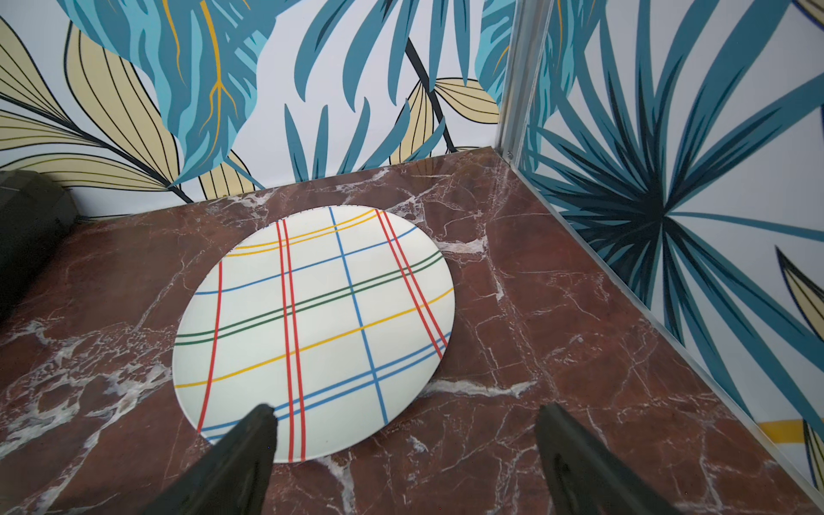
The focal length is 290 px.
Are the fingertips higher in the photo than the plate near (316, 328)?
No.
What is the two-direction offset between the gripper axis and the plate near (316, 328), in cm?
You'd move 8 centimeters to the left and 9 centimeters down.
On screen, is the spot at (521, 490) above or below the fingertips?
In the picture, the spot at (521, 490) is below the fingertips.
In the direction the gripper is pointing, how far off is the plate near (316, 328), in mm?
Estimated 149 millimeters.
